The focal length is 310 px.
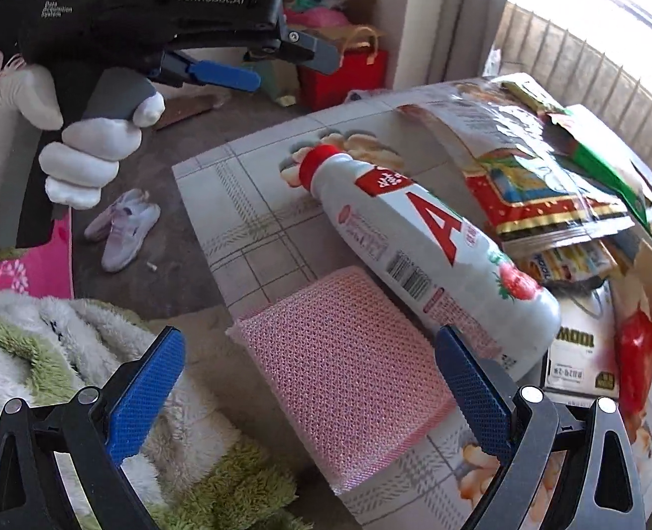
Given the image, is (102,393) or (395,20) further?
(395,20)

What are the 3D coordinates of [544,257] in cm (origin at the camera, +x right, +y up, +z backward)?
(16.1, 0.2, -18.7)

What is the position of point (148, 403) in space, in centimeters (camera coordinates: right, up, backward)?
(-5.2, -4.2, -7.4)

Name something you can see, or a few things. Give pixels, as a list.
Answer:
- bottle (434, 252)
- pink mesh cloth (343, 373)
- red wrapper (637, 352)

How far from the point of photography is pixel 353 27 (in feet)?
2.986

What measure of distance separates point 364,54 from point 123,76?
3.847 ft

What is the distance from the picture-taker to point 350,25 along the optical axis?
3.010 feet

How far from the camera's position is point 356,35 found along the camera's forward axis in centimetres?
90.0

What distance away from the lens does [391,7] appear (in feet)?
2.989

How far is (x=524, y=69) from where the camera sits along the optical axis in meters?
1.577

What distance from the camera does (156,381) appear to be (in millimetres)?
81

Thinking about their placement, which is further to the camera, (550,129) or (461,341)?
(550,129)

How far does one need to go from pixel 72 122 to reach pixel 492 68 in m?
1.456

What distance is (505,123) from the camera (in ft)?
0.955

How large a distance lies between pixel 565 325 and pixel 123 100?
0.270 metres

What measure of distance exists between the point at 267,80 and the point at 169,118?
512 millimetres

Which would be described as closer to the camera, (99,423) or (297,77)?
(99,423)

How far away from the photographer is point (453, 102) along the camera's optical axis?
12.02 inches
